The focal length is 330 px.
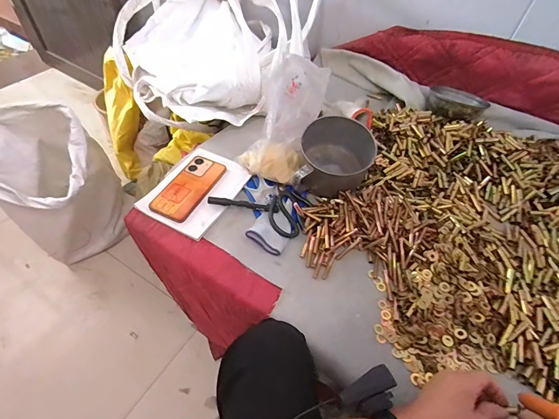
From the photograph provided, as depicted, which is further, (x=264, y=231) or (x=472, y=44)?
(x=472, y=44)

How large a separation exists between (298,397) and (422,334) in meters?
0.206

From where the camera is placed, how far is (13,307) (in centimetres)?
92.3

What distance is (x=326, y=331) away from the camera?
1.638 feet

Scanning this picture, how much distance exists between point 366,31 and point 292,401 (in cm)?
94.8

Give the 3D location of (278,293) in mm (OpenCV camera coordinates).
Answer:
(-2, 134, 525)

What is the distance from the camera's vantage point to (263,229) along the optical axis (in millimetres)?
594

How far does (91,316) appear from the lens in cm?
91.8

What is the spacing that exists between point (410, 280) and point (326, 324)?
0.535ft

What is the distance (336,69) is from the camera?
0.968 m

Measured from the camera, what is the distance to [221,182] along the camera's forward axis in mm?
669

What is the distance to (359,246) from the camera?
59.6cm

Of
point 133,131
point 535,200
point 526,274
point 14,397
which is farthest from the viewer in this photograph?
point 133,131

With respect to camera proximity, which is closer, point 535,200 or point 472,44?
point 535,200

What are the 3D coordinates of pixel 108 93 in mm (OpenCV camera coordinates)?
(-583, -395, 1117)

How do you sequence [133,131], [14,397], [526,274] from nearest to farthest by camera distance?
[526,274], [14,397], [133,131]

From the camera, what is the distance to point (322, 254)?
0.582 meters

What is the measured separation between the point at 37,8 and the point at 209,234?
149.0cm

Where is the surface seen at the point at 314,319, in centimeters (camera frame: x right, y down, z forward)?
(5.2, 16.9, 50.6)

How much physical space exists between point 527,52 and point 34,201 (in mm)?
1177

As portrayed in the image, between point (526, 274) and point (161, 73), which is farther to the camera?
point (161, 73)

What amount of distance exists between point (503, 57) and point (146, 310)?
1119 mm

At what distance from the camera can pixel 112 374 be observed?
2.747ft
